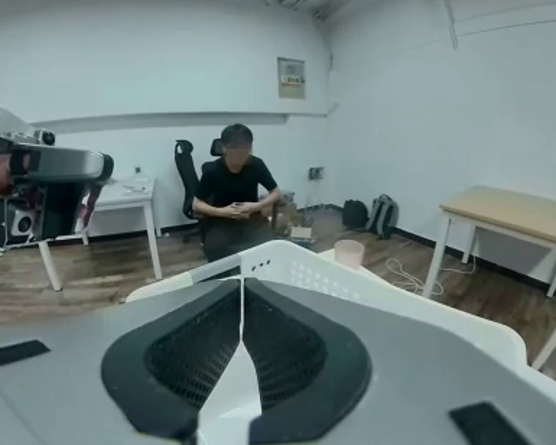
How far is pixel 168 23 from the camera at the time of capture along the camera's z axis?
162.0cm

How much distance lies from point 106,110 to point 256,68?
1.889 m

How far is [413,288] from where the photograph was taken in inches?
68.02

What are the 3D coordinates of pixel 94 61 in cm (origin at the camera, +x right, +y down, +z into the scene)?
(-193.1, -165.0, 141.7)

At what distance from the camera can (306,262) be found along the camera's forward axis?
1.160ft

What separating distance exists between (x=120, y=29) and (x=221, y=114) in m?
1.583

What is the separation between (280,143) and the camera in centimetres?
286.2

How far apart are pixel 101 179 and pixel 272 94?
9.394 feet

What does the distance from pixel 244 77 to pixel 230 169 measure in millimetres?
1663

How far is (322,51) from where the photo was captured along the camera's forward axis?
2640mm

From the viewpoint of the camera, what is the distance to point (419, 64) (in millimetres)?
1790

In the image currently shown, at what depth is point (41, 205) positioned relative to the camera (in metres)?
0.154

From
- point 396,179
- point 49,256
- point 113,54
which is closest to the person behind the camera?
point 49,256

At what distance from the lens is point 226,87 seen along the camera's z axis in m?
2.228

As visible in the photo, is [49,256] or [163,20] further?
[163,20]

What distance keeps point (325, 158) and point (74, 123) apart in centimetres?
341.2

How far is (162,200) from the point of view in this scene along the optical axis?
2.390 m

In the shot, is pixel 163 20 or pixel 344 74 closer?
pixel 163 20

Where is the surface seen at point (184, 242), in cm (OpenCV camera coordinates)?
(-106.2, 25.2, 239.6)

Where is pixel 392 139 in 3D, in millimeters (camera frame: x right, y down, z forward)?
(1380, -921, 2381)

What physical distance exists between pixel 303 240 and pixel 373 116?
178.5 cm

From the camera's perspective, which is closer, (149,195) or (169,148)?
(149,195)

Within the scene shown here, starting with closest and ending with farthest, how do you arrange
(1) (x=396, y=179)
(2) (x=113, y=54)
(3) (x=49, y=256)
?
(3) (x=49, y=256) < (2) (x=113, y=54) < (1) (x=396, y=179)
